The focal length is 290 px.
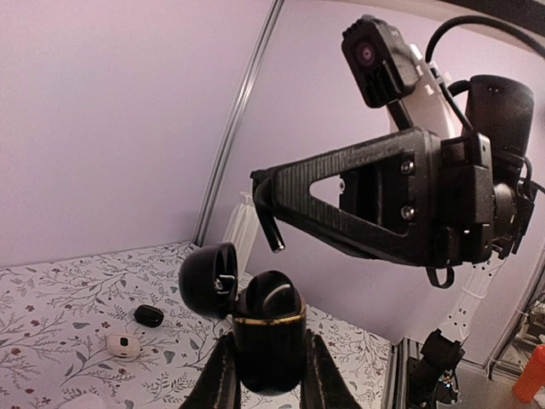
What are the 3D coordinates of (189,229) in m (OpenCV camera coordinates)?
(-0.270, 0.098, 0.949)

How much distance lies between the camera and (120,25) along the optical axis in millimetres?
475

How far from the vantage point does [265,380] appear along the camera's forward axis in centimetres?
7.3

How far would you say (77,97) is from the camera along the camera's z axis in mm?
463

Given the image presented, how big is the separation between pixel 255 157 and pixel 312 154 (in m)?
0.185

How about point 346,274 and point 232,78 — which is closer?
point 346,274

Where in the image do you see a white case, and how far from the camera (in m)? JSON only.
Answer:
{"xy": [123, 345], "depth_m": 0.375}

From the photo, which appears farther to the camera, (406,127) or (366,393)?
(366,393)

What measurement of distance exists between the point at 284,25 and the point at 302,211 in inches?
38.02

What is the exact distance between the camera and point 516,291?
57.2 cm

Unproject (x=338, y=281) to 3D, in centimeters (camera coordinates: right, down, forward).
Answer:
(19.5, 23.0, 78.8)

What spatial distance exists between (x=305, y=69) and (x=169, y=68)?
1.377 feet

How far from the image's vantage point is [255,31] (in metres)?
0.866

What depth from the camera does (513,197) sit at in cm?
17.1

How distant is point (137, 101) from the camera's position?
599 millimetres

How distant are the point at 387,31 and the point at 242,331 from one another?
0.547 feet

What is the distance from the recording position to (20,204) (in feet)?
1.381

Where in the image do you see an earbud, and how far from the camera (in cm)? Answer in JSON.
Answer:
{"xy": [270, 231], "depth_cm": 12.8}

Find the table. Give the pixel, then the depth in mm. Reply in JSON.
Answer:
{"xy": [51, 298], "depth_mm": 406}

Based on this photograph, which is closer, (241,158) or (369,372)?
(369,372)
